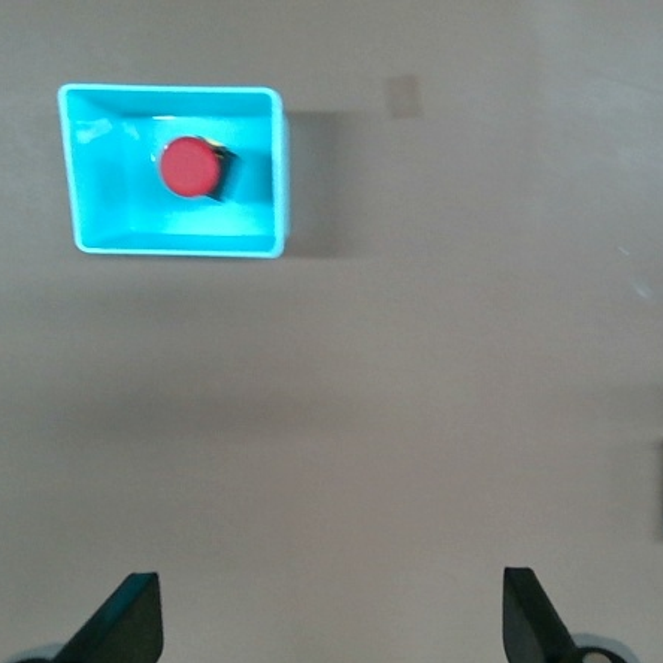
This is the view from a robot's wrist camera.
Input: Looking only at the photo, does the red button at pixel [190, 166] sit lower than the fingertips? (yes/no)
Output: no
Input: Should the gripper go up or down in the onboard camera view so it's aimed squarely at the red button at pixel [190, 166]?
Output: up
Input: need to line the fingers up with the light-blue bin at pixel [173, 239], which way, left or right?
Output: left
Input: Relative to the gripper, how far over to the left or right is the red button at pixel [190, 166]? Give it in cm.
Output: left 10.9cm
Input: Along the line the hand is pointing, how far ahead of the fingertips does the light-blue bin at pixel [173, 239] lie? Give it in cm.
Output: 29.7cm
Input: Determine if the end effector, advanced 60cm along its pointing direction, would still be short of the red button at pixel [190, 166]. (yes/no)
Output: no
